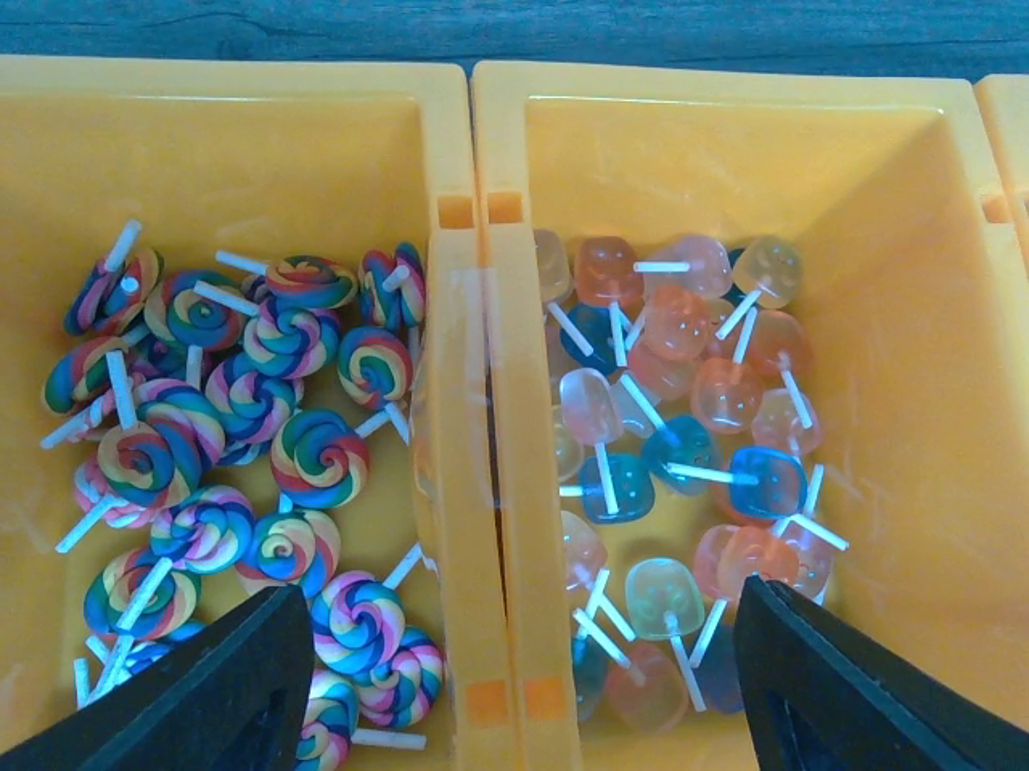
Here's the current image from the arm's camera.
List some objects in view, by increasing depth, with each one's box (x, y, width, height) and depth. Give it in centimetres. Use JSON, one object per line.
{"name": "yellow plastic bin", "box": [0, 58, 516, 713], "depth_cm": 15.1}
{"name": "swirl lollipop", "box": [42, 336, 87, 78], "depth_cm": 16.0}
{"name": "swirl lollipop", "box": [133, 379, 94, 93], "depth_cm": 16.7}
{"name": "yellow plastic bin", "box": [473, 63, 556, 708], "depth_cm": 16.8}
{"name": "swirl lollipop", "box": [310, 570, 95, 106], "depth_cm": 17.2}
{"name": "swirl lollipop", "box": [354, 626, 90, 102], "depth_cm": 17.3}
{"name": "swirl lollipop", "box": [235, 508, 106, 91], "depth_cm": 17.6}
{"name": "swirl lollipop", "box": [272, 410, 98, 99], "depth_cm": 17.9}
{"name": "swirl lollipop", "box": [195, 281, 146, 98], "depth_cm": 18.1}
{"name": "swirl lollipop", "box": [215, 251, 142, 57], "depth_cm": 18.3}
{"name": "swirl lollipop", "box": [338, 326, 75, 117], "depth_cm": 18.4}
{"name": "translucent lollipop", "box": [560, 368, 64, 146], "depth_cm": 18.6}
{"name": "translucent lollipop", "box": [625, 557, 81, 155], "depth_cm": 18.8}
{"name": "translucent lollipop", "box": [690, 525, 109, 143], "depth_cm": 18.8}
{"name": "translucent lollipop", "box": [534, 230, 59, 127], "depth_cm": 18.9}
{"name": "translucent lollipop", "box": [574, 236, 71, 130], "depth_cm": 19.8}
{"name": "translucent lollipop", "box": [690, 310, 74, 124], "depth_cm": 19.9}
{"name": "translucent lollipop", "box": [633, 235, 99, 64], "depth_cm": 20.4}
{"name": "translucent lollipop", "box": [715, 236, 87, 103], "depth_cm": 20.7}

